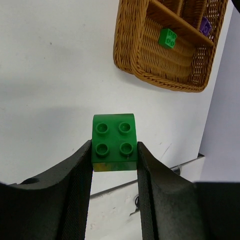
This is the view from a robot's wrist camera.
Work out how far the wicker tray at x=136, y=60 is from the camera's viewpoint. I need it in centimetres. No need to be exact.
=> Estimated at 32 cm.
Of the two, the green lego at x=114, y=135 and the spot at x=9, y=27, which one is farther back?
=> The spot at x=9, y=27, by depth.
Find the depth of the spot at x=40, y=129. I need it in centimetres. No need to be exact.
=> Depth: 30 cm.
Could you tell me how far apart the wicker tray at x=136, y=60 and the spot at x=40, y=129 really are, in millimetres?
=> Looks like 188 mm.
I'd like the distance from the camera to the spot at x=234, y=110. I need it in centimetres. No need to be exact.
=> About 68 cm.
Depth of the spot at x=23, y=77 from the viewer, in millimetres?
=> It's about 270 mm away.
